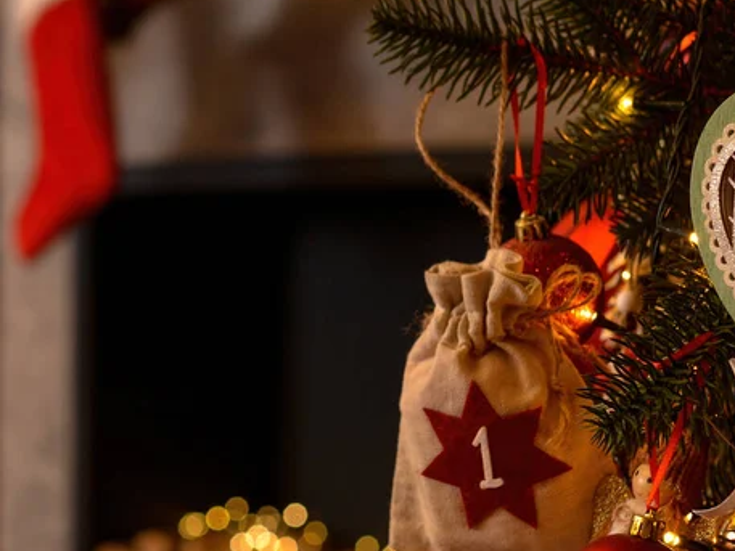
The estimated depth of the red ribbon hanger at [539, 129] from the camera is 99 cm.
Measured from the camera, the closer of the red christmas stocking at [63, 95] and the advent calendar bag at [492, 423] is the advent calendar bag.
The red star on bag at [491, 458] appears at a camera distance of 93 cm.
